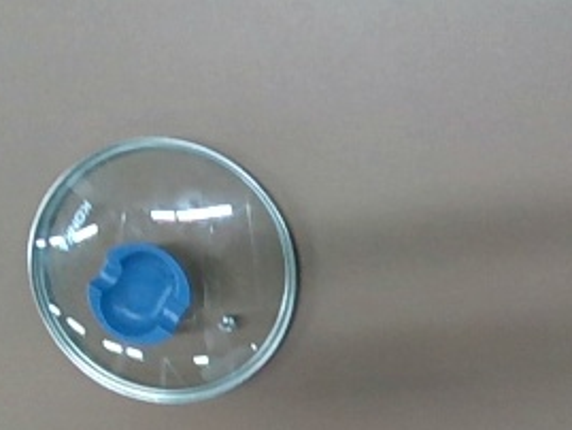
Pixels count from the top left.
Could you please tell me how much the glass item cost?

I'm sorry, but the photo doesn't show its price, so I can't tell.

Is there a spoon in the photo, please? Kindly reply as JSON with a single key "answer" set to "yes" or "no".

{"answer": "no"}

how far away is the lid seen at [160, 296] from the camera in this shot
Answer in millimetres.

Approx. 484 mm.

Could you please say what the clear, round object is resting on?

It is resting on a plain, greyish-brown surface.

